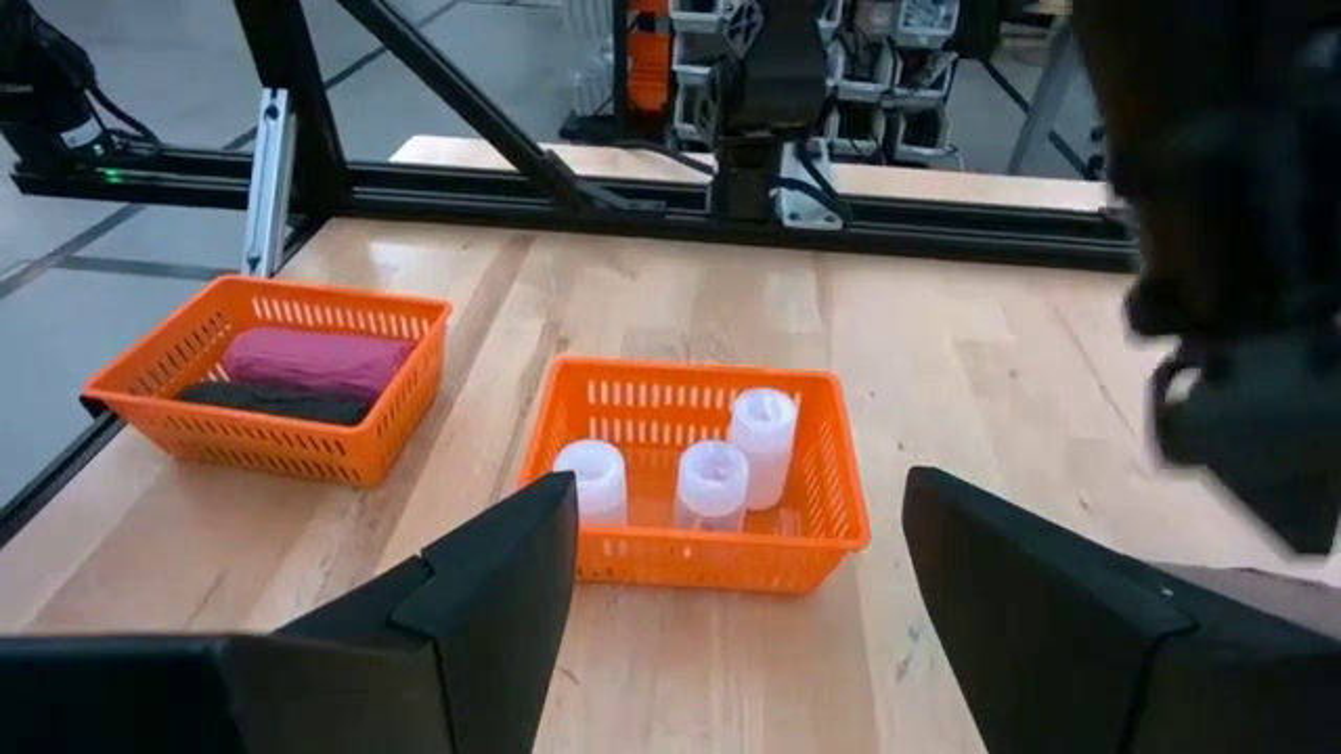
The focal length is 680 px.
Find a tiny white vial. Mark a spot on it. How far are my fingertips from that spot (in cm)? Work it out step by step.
Where the fingertips would meet: pixel (738, 500), depth ≈ 10.9 cm
Tiny white vial: pixel (594, 459), depth ≈ 29.8 cm
Forward = object depth − fingertip depth = 29.8 − 10.9 = 18.9 cm
Right of the fingertips ≈ -4.5 cm
Down from the fingertips ≈ 1.4 cm
Distance = √(forward² + right² + down²) = √(18.9² + (-4.5)² + 1.4²) = 19.5 cm
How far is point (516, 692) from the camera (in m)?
0.078
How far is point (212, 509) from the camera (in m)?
0.346
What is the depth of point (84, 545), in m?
0.327
